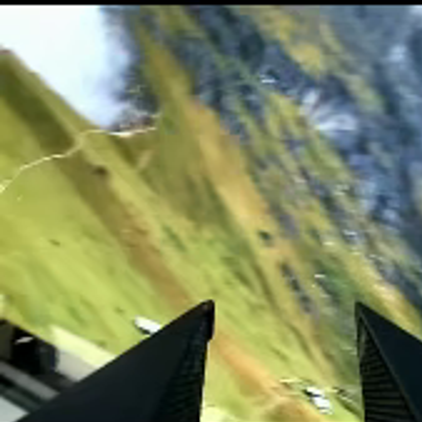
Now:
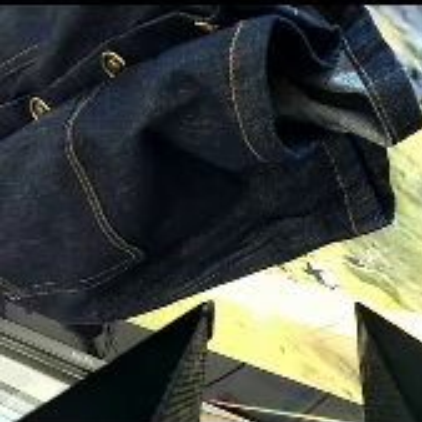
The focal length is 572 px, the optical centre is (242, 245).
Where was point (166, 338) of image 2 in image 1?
on the gripper
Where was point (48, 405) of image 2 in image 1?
on the gripper
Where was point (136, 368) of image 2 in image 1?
on the gripper
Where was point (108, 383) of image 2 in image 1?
on the gripper
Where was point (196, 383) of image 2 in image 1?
on the gripper
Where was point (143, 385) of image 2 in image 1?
on the gripper
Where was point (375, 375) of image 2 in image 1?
on the gripper
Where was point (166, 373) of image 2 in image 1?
on the gripper
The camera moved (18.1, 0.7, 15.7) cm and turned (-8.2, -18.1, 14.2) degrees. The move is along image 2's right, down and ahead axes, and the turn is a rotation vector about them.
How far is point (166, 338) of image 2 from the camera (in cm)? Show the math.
Match in image 1: it moves with the camera, so can't triangulate
Depth ≈ 14.4 cm
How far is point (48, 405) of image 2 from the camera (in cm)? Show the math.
Match in image 1: it moves with the camera, so can't triangulate
Depth ≈ 10.9 cm
